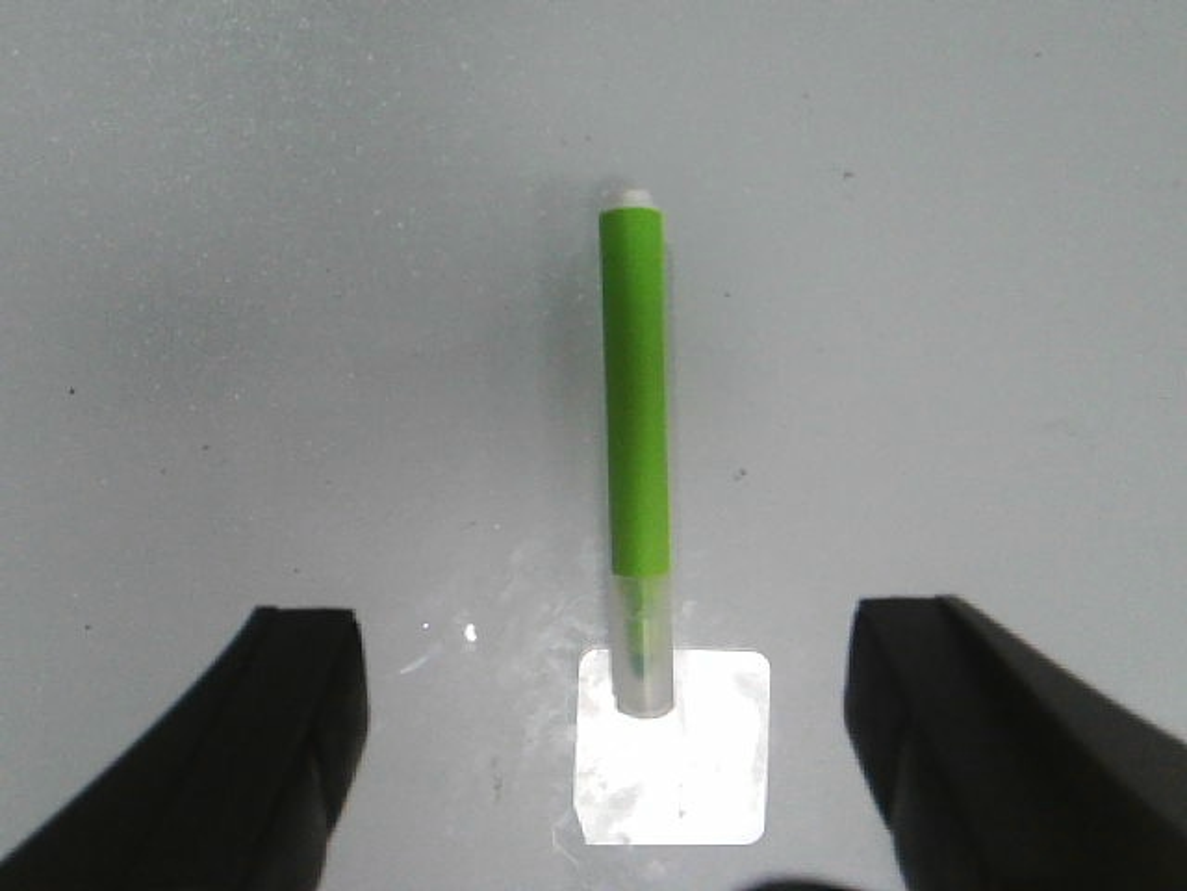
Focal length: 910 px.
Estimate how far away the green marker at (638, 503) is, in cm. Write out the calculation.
Physical span ≈ 13.8 cm
Edges: (631, 190), (644, 715)
Apparent span = √((644 - 631)² + (715 - 190)²) = 525 px
Depth = focal length · physical span / apparent span = 910 · 13.8 / 525 = 23.9 cm
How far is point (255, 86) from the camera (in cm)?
23.1
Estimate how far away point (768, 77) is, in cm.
24.2
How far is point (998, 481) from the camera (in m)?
0.25
